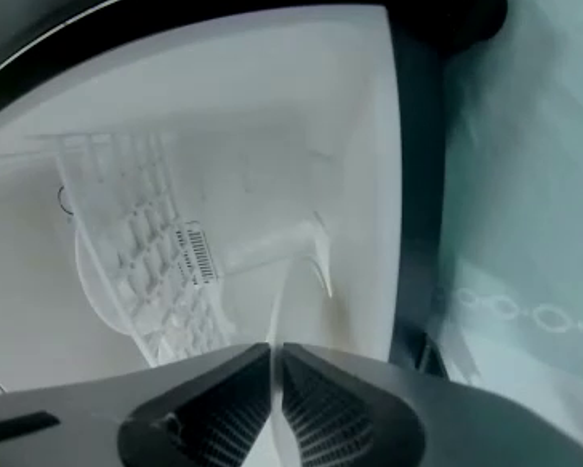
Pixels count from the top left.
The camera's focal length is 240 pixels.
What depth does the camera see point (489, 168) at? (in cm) It's 7.9 centimetres away.
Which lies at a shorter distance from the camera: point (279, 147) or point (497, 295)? Point (497, 295) is in front.
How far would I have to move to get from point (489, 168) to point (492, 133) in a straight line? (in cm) It comes to 1.4 centimetres.
